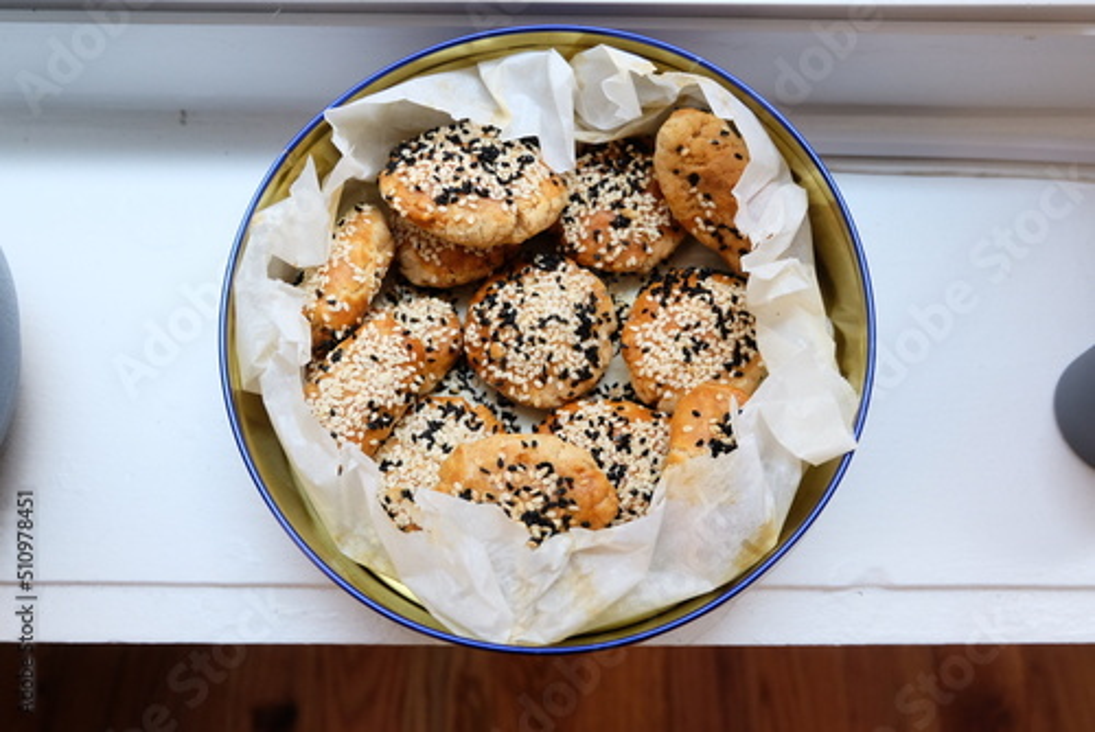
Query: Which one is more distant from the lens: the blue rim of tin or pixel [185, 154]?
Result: Pixel [185, 154] is the more distant one.
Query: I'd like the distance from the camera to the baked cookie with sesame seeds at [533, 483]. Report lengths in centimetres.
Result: It's 50.2cm away.
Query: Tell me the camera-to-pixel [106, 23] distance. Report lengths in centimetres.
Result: Its depth is about 53.0cm.
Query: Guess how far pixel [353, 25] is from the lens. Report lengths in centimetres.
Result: 52.1cm or so.
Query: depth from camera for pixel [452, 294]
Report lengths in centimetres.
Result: That's 56.2cm.
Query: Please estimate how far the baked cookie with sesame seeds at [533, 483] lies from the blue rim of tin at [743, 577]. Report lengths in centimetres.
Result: Around 7.4cm, point to point.
